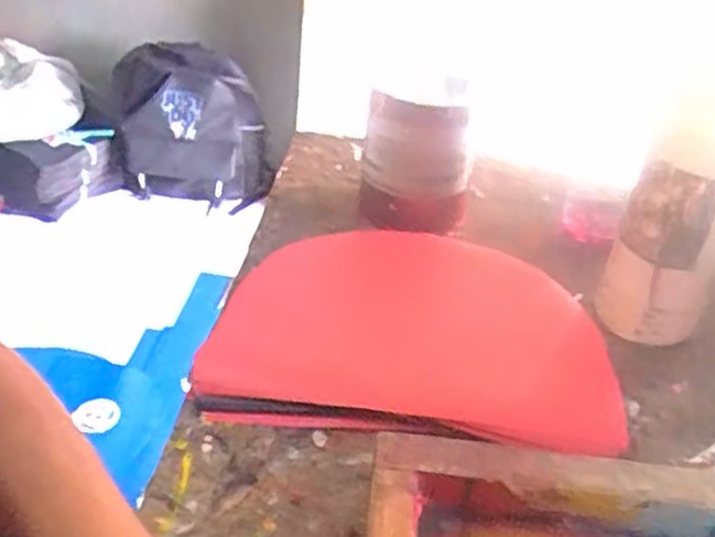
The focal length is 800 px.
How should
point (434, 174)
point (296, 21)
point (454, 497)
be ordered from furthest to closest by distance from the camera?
point (296, 21) → point (434, 174) → point (454, 497)

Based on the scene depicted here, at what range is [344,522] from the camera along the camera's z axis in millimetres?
489

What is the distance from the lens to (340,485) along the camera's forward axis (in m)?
0.510

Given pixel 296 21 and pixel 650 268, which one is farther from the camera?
pixel 296 21

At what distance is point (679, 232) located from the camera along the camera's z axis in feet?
1.935

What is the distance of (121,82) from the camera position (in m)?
1.682

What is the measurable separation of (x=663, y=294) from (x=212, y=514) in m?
0.385

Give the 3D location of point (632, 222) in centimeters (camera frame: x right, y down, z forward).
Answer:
(20.5, -3.4, 60.0)

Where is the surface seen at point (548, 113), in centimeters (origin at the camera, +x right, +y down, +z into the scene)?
(16.0, -13.1, 68.0)

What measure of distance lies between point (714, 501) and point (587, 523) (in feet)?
0.243

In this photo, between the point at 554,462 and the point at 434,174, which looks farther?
the point at 434,174

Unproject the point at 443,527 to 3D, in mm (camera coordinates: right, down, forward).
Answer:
(53, 159, 483)

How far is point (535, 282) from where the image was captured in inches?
26.92

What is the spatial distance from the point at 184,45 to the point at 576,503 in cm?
139.5

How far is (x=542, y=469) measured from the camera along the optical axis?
1.573ft

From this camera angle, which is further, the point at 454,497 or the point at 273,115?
the point at 273,115

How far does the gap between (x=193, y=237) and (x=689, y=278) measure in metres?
1.394

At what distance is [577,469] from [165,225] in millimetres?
1505

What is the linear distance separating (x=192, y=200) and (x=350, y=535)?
142.1cm

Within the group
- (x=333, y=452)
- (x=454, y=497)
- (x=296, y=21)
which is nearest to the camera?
(x=454, y=497)

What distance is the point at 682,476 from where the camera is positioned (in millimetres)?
476

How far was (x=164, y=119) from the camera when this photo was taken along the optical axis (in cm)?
170.8

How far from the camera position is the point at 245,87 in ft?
5.558
